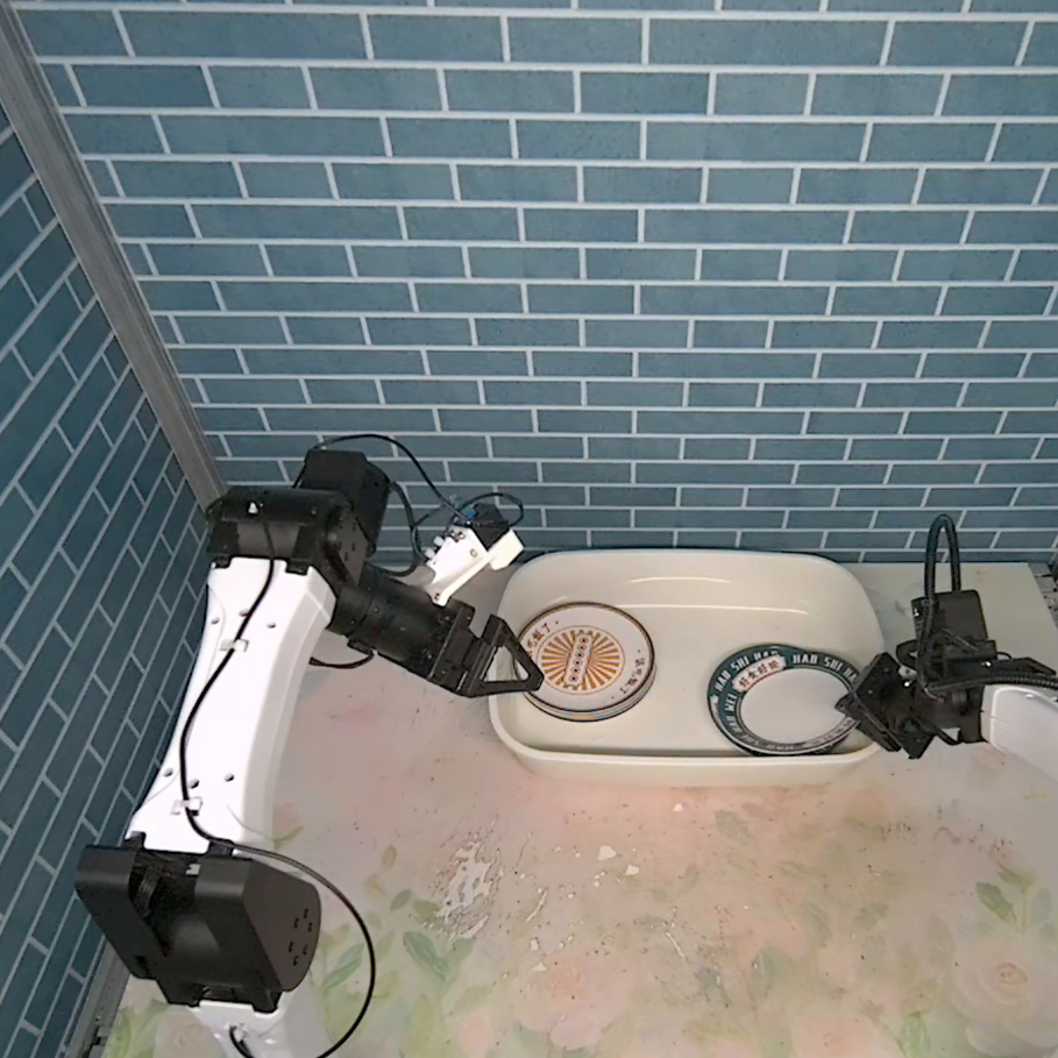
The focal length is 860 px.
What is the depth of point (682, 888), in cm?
92.8
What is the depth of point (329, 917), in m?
0.91
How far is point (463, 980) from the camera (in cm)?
86.8
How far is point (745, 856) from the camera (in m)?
0.96
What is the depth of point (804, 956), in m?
0.88
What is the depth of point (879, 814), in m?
0.99
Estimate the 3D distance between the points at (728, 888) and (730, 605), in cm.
40.1
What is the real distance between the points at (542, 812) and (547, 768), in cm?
5.3
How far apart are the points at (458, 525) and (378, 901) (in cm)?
46.2
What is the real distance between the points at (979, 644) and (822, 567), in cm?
36.7
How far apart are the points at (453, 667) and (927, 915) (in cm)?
59.0
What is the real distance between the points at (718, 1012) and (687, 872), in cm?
14.9
